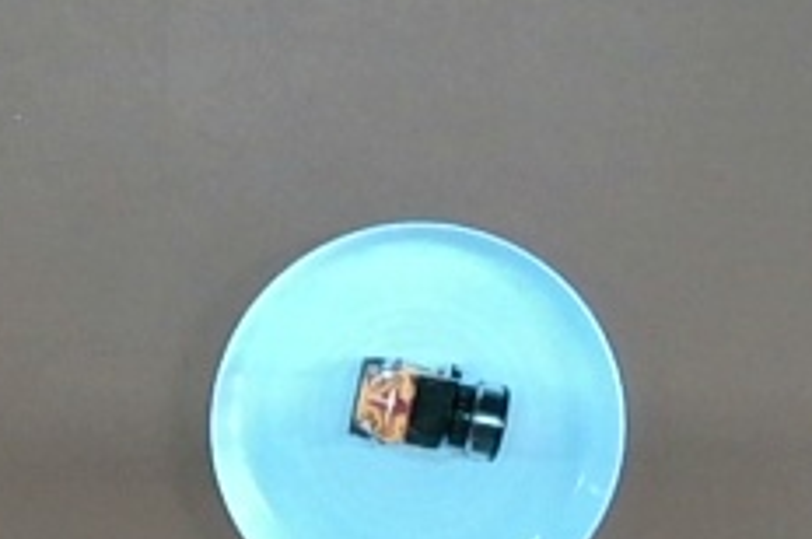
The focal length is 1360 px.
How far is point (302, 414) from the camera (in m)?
0.62
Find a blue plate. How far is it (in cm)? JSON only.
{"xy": [397, 537], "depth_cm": 62.3}
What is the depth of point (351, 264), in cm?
60.7
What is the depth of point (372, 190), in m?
0.61
